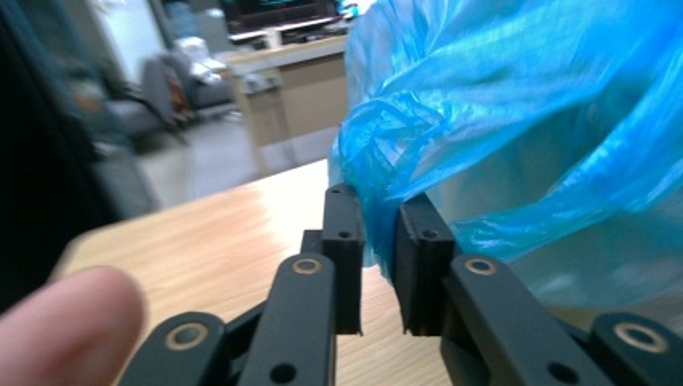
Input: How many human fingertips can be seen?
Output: One human fingertip can be seen.
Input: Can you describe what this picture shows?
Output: A black two-fingered gripper holds a crinkled blue plastic bag over a light wooden table, with a fingertip at the lower left and a blurry office-like room behind.
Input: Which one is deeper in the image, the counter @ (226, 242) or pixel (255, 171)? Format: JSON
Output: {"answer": "pixel (255, 171)"}
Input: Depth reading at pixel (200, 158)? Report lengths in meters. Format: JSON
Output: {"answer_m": 2.71}
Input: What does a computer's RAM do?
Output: RAM temporarily holds the data and programs that the computer is currently using.
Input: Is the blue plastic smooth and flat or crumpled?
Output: The blue plastic is crumpled.
